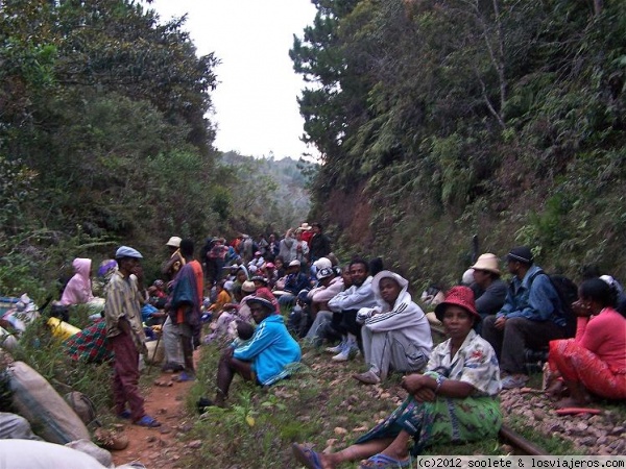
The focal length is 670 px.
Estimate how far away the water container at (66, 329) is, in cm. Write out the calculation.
Endpoints: (48, 318), (77, 333)
Real size ≈ 37.6 cm
Size in pixels = √((77 - 48)² + (333 - 318)²) = 33 px
Distance = focal length · real size / size in pixels = 670 · 37.6 / 33 = 763.4 cm
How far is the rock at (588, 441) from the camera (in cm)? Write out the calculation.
Endpoints: (579, 440), (596, 442)
Real size ≈ 12.5 cm
Size in pixels = √((596 - 579)² + (442 - 440)²) = 17 px
Distance = focal length · real size / size in pixels = 670 · 12.5 / 17 = 492.6 cm
